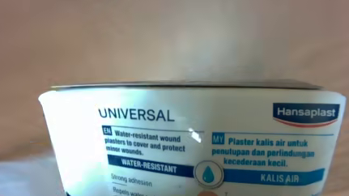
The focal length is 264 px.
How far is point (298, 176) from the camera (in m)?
0.064
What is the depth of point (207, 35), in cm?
19.4
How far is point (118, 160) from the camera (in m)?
0.074
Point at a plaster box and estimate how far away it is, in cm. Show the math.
Position in the image: (202, 189)
Edge pixels: (61, 180), (325, 180)
Size in pixels = 325 - 61 = 264 px
True size ~ 7.5 cm
Distance from the camera = focal length * true size / size in pixels = 264 * 7.5 / 264 = 7.5 cm
